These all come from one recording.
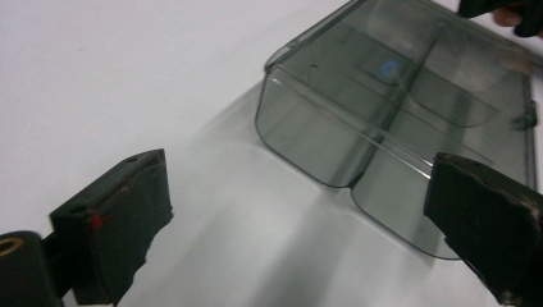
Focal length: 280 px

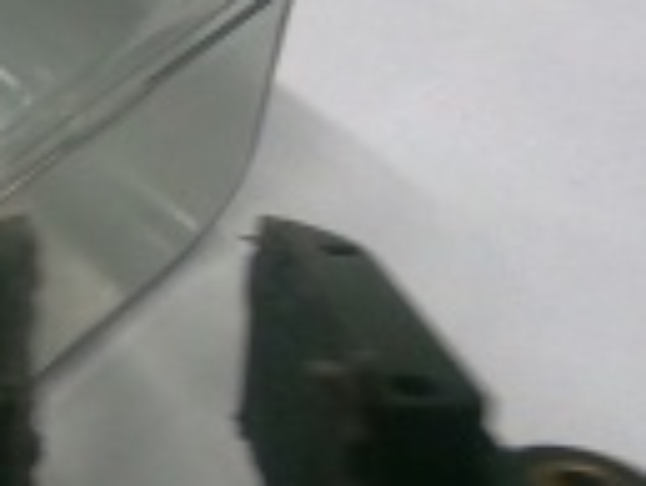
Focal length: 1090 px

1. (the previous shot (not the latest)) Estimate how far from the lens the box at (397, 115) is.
195 mm
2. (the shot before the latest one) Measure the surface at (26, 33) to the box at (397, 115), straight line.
242 mm
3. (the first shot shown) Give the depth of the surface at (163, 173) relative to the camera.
86 mm
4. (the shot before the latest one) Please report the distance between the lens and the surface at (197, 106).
162 mm
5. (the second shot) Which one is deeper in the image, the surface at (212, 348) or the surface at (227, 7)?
the surface at (212, 348)
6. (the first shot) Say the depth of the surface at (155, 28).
196 mm
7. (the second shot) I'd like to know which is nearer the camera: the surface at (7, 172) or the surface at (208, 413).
the surface at (7, 172)
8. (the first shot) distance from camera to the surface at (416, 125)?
193 mm
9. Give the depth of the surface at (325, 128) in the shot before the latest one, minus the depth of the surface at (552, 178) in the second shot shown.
-53 mm
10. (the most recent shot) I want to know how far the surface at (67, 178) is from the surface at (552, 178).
96 mm
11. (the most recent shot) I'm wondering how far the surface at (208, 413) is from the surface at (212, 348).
10 mm
